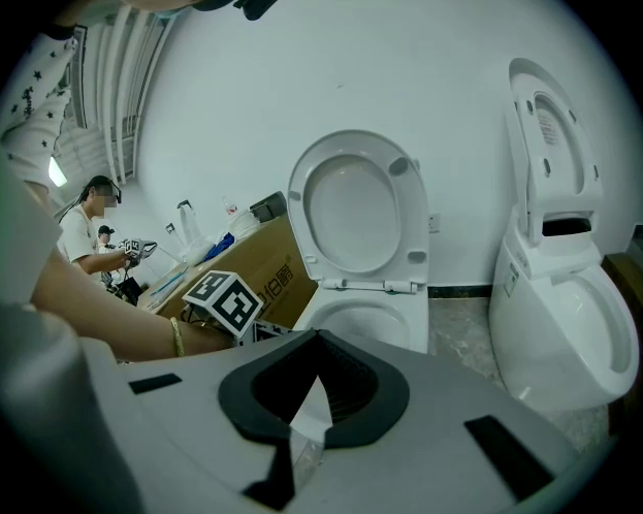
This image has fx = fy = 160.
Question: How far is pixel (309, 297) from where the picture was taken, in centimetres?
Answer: 80.6 centimetres

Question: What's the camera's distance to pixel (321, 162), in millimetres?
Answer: 332 millimetres

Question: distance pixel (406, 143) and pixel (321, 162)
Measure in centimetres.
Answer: 36.5 centimetres

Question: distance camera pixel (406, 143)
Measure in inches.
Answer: 17.3 inches

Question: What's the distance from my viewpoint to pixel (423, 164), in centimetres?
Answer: 45.5 centimetres

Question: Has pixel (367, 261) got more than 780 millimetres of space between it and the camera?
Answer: no

